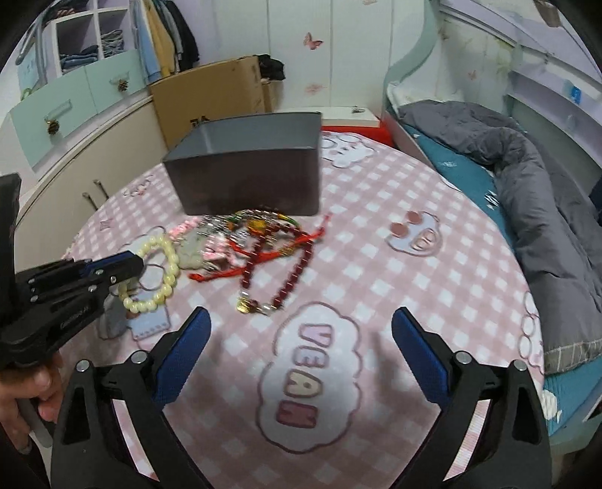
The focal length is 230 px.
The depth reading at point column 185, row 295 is 0.163m.
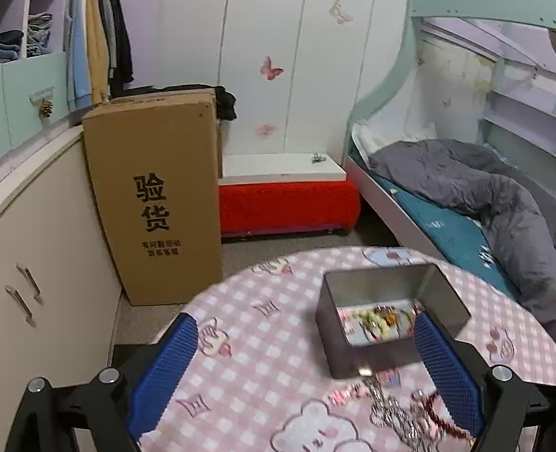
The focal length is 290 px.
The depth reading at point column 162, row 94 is 0.939m.
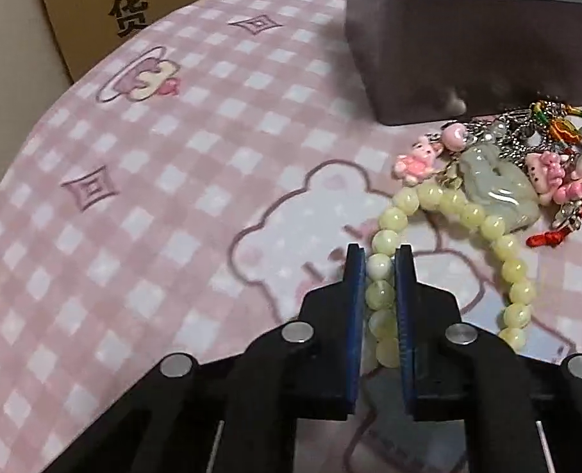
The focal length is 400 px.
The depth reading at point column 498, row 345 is 0.070m.
